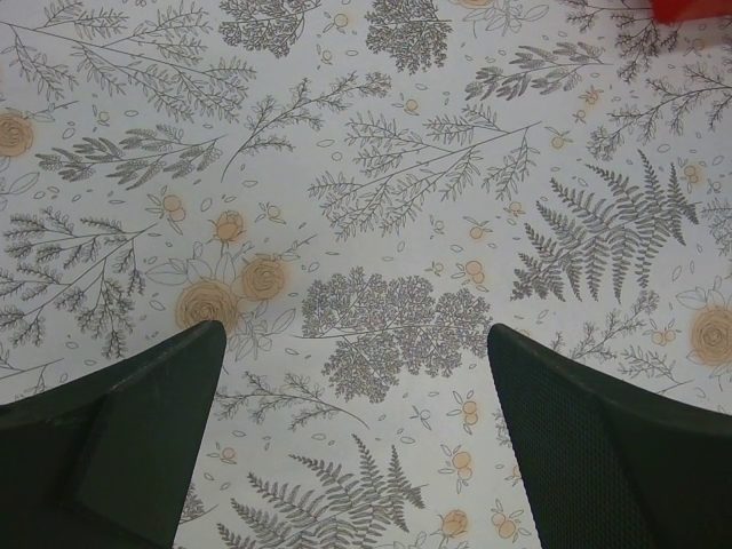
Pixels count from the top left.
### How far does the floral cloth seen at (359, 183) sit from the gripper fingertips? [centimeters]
16.9 centimetres

